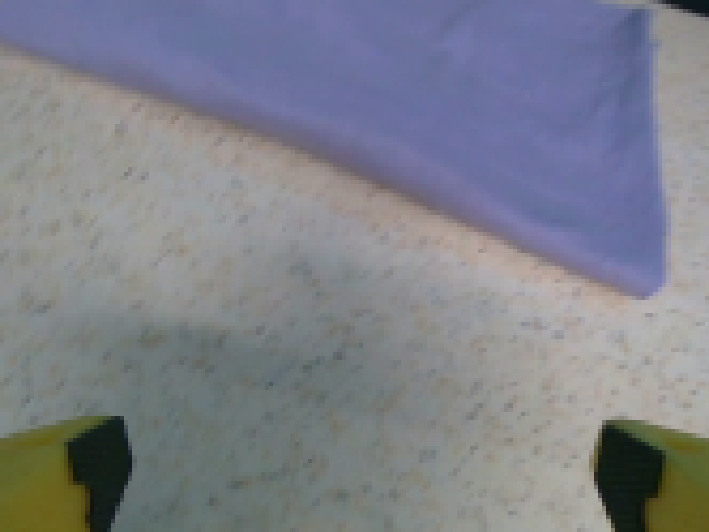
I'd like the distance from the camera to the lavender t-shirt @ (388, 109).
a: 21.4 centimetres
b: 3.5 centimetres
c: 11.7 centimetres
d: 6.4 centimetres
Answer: a
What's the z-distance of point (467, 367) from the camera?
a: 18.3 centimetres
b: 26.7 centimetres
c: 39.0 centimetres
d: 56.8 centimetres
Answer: a
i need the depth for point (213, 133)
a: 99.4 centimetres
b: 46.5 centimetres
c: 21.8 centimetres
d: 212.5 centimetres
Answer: c
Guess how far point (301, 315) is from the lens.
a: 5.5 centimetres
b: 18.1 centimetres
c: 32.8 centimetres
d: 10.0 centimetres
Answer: b
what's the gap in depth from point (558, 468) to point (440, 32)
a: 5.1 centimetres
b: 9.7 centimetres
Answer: b
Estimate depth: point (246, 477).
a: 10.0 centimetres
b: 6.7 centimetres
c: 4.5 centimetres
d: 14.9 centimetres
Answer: d
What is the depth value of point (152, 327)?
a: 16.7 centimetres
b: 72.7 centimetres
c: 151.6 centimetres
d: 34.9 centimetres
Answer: a
